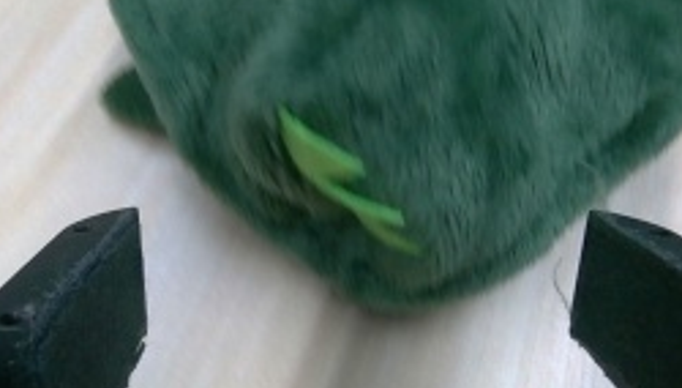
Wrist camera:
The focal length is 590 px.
**What's the depth to the spot at pixel (386,241)?
a. 0.318 metres
b. 0.204 metres
c. 0.131 metres
d. 0.084 metres**
c. 0.131 metres

**the camera and the plush toy at (413,58) less than 0.2 metres apart?
a. Yes
b. No**
a. Yes

**Please tell me the depth of the spot at pixel (612,323) as seen from the camera.
a. 0.091 metres
b. 0.050 metres**
a. 0.091 metres

**Which one is closer to the lens, the spot at pixel (320,370) or the spot at pixel (481,206), in this image?
a. the spot at pixel (320,370)
b. the spot at pixel (481,206)**
b. the spot at pixel (481,206)

**Depth reading at the spot at pixel (492,217)?
a. 0.029 metres
b. 0.127 metres
c. 0.267 metres
d. 0.060 metres**
b. 0.127 metres

**Where along the depth axis is the spot at pixel (353,165), counting from the camera?
a. 0.208 metres
b. 0.120 metres**
b. 0.120 metres

